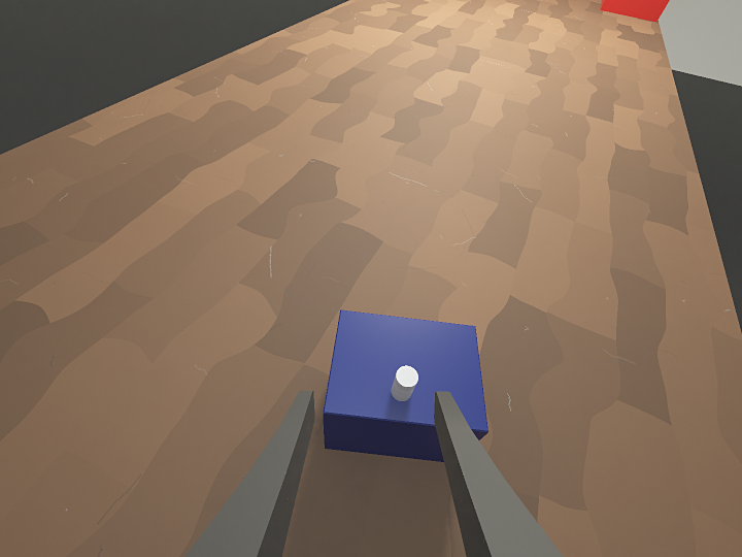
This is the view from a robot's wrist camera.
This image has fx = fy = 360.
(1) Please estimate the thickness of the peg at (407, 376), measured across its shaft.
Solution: 0.8 centimeters.
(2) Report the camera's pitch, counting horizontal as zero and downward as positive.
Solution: 50°.
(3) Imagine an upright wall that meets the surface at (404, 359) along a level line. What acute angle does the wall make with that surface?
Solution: 90°.
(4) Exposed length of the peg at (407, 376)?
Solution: 1.4 centimeters.
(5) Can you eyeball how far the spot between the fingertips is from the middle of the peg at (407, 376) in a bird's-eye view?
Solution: 2.4 centimeters.
